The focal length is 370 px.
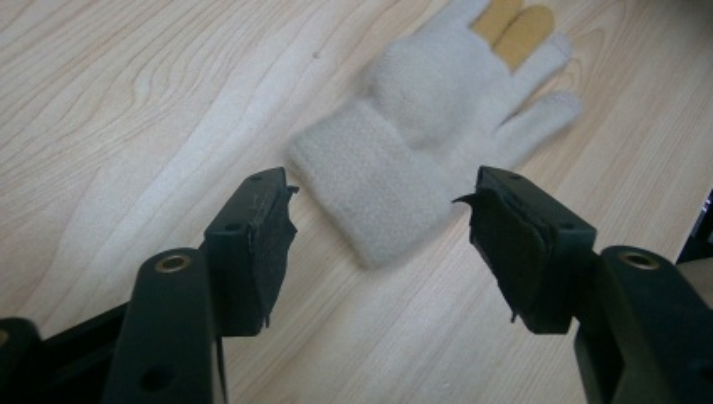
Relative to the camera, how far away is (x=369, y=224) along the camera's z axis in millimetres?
183

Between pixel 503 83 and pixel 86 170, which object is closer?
pixel 86 170

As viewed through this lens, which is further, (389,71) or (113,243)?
(389,71)

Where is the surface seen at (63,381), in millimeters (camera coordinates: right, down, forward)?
(-48, 29, 60)

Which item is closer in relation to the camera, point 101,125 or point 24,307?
point 24,307

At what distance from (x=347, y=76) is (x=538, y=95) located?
0.122 m

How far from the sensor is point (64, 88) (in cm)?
17.2

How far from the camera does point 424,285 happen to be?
181 mm

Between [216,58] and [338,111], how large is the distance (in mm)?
70

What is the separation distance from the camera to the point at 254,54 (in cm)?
19.6

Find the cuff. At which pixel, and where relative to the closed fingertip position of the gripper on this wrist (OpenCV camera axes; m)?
(382, 194), offset (0.009, 0.001, 0.082)

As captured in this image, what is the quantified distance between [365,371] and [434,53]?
17.9 cm

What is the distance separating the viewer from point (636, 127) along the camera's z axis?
0.236m

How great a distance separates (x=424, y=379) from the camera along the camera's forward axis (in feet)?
0.556

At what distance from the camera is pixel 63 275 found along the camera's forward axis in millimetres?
152

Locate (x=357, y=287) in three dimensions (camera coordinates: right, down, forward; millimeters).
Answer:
(0, 40, 175)

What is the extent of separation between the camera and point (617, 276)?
66 millimetres

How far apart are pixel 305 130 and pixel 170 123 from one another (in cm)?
6.5
